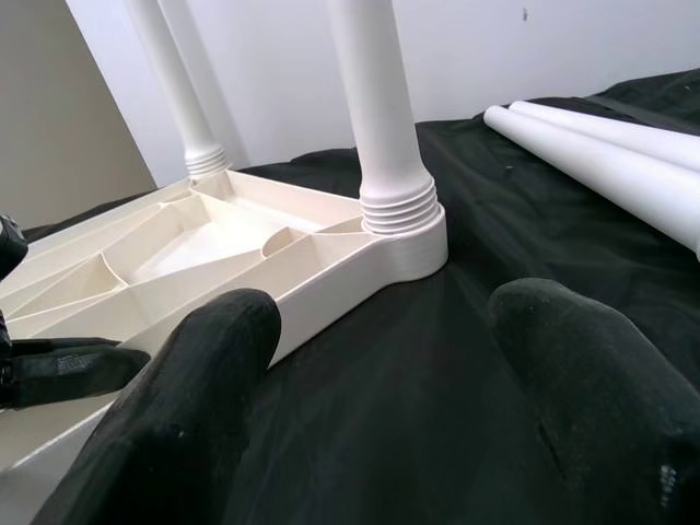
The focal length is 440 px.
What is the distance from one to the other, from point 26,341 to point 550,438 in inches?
9.45

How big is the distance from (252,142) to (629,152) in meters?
0.469

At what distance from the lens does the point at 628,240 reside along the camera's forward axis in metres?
0.251

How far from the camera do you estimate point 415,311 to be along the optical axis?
10.45 inches

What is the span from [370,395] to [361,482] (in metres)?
0.046

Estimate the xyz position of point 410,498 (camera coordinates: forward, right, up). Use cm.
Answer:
(16.2, 2.3, -9.0)

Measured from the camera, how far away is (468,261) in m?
0.280

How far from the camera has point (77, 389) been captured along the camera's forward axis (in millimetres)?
210

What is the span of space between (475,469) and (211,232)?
37.3cm

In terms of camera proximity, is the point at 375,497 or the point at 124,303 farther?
the point at 124,303

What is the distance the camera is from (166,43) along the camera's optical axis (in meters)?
0.508

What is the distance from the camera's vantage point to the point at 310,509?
173mm

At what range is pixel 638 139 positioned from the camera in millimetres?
303

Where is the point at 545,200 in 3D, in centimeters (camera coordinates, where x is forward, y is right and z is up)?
(31.9, 14.2, 4.0)

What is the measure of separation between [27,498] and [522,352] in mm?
206

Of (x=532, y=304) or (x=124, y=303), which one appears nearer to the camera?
(x=532, y=304)

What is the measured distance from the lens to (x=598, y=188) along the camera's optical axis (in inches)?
11.35

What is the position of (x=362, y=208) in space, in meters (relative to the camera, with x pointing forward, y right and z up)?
(0.291, 0.009, 0.031)

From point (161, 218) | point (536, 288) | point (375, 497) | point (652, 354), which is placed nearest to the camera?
point (652, 354)

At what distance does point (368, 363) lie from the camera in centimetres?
23.7

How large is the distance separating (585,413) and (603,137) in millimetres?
324

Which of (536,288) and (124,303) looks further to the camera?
(124,303)

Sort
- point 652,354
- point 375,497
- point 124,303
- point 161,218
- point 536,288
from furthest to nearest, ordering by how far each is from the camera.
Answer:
point 161,218
point 124,303
point 375,497
point 536,288
point 652,354
